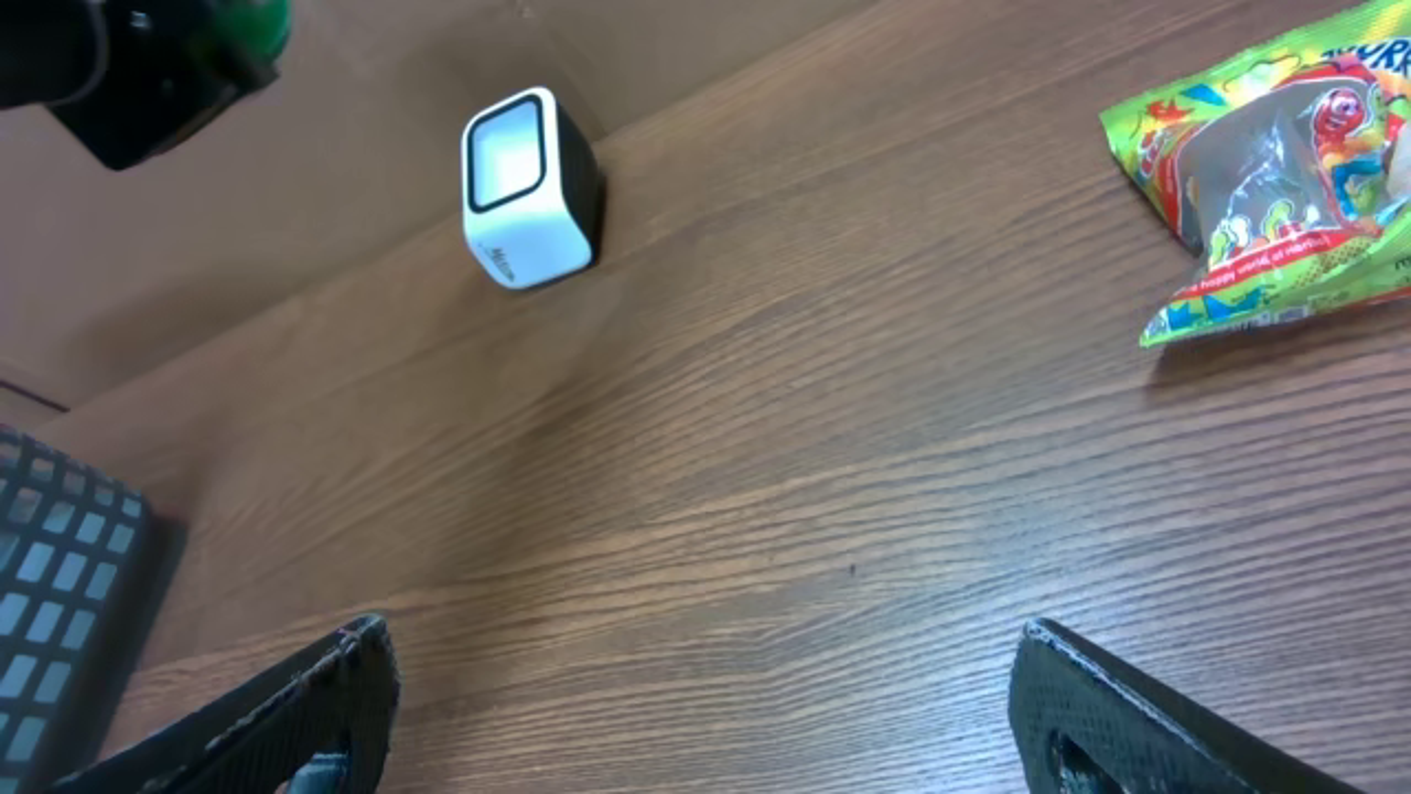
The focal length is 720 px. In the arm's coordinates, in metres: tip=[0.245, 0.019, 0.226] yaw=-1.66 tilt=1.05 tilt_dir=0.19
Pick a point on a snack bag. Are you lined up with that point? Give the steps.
Snack bag: pixel (1262, 153)
Where the gripper would land if lowered vertically: (961, 775)
Offset right in the picture ~ 0.157 m
Offset up in the picture ~ 0.206 m
Picture right, in the arm's axes = (cos(yaw), sin(yaw)) = (cos(-1.66), sin(-1.66)) = (-0.089, -0.996)
Picture up, in the arm's axes = (-sin(yaw), cos(yaw)) = (0.996, -0.089)
Move = offset right * picture right + offset up * picture up = 0.157 * (-0.089, -0.996) + 0.206 * (0.996, -0.089) = (0.191, -0.175) m
New position = tip + move = (0.245, 0.019) + (0.191, -0.175) = (0.436, -0.156) m
Distance to move = sqrt(0.191**2 + (-0.175)**2) = 0.259 m
Lined up (within 0.02 m)? 0.259 >= 0.02, so no
